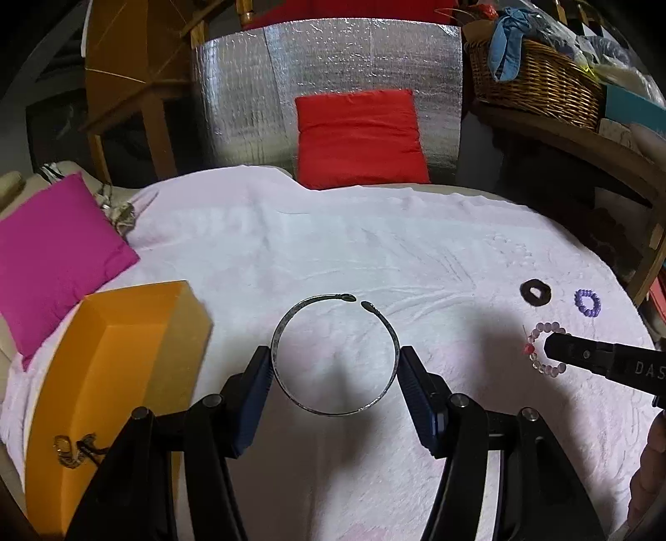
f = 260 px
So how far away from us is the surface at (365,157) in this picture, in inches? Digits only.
26.6

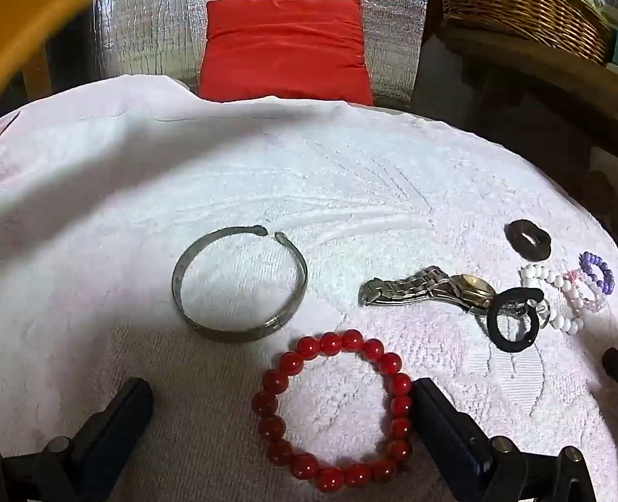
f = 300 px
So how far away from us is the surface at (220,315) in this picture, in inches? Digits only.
4.8

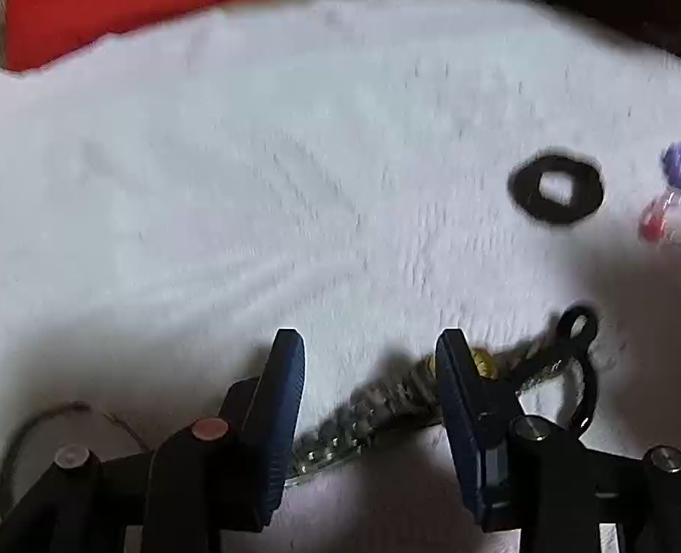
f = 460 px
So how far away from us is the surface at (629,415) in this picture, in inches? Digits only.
5.1

